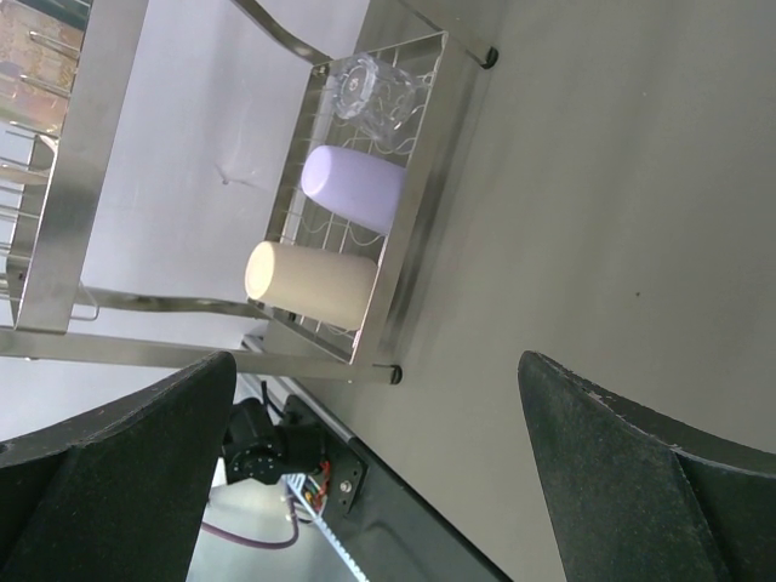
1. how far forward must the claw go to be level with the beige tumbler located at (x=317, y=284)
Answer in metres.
0.236 metres.
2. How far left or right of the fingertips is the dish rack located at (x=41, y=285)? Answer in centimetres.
For the dish rack located at (x=41, y=285): 23.4 centimetres to the left.
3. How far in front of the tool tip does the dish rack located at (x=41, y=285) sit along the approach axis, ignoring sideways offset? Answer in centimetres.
13.3 centimetres forward.
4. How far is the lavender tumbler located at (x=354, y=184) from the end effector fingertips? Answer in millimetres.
Around 349 millimetres, I'd say.
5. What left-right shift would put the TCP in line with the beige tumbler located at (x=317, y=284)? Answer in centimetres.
It's 6.7 centimetres to the left.
